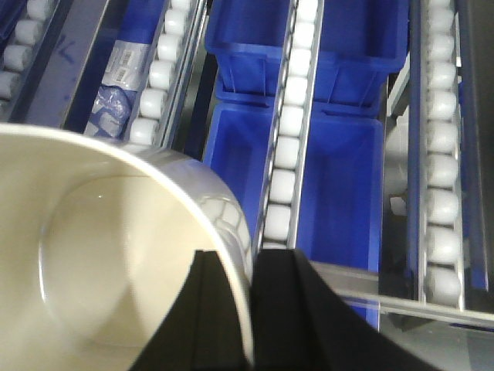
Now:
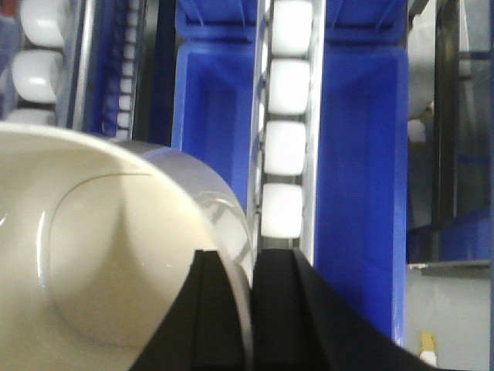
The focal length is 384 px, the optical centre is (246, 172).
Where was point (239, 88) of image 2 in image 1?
[254, 145]
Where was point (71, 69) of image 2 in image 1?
[177, 74]
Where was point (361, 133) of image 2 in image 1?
[348, 188]
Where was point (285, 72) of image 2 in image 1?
[292, 84]
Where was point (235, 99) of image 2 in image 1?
[250, 153]
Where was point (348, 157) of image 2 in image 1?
[337, 206]
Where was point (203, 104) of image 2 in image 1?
[225, 153]
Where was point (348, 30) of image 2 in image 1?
[339, 106]
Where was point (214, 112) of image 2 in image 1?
[232, 161]
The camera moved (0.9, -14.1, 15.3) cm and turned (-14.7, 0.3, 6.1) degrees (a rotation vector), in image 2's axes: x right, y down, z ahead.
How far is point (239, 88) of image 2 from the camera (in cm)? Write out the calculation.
Same point in image 1: (254, 145)
Lens distortion: small
Without the rotation = (254, 145) rotated by (14.7, -0.3, -6.1) degrees = (244, 41)
Parallax in y = 41 - 88 = -47 px
Pixels from centre = 41 - 172 = -131 px
Depth = (focal length · move down - pixels from centre · move ahead) / parallax = (384 · (-14.1) - (-131) · 15.3) / (-47) = (-5414.4 - (-2004.3)) / (-47) = -3410.1 / (-47) = 72.6 cm
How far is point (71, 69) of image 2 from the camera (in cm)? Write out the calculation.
Same point in image 1: (177, 74)
Lens distortion: small
Without the rotation = (177, 74) rotated by (14.7, -0.3, -6.1) degrees = (151, -32)
Parallax in y = -32 - 69 = -101 px
Pixels from centre = -32 - 172 = -204 px
Depth = (focal length · move down - pixels from centre · move ahead) / parallax = (384 · (-14.1) - (-204) · 15.3) / (-101) = (-5414.4 - (-3121.2)) / (-101) = -2293.2 / (-101) = 22.7 cm
